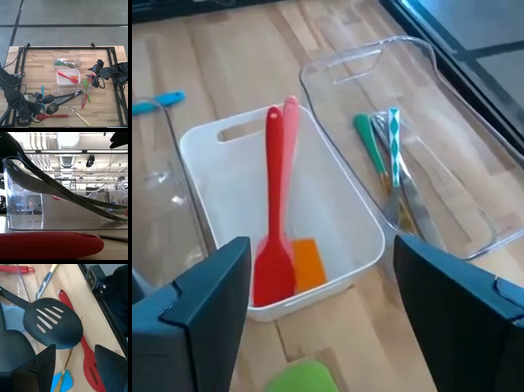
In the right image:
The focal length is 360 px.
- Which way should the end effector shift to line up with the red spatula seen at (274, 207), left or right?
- Left.
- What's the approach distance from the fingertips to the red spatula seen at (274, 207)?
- 229 mm.
